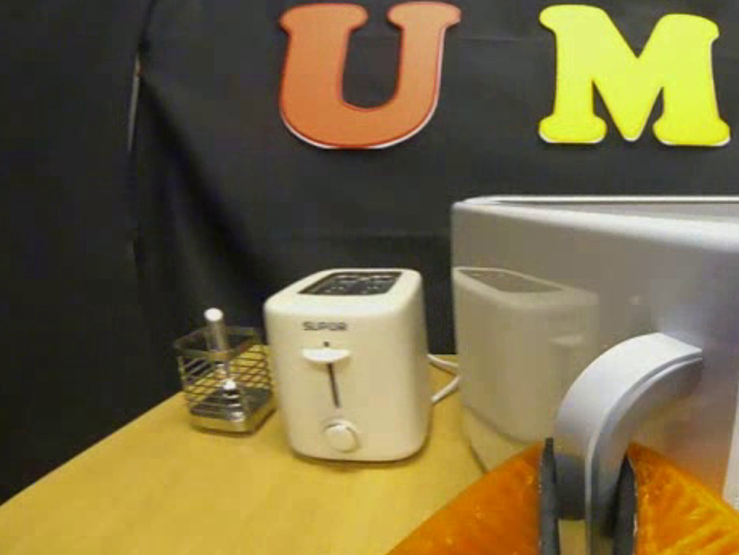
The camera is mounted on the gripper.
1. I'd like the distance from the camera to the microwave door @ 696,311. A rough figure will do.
Seen from the camera, the microwave door @ 696,311 lies at a depth of 11 centimetres.
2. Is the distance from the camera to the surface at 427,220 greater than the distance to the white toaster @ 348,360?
yes
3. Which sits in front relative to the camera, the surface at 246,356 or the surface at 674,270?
Measured from the camera, the closer of the surface at 246,356 and the surface at 674,270 is the surface at 674,270.
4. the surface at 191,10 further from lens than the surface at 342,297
yes
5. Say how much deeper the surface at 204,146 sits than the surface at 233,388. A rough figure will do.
The surface at 204,146 is more remote from the camera than the surface at 233,388 by 35 centimetres.
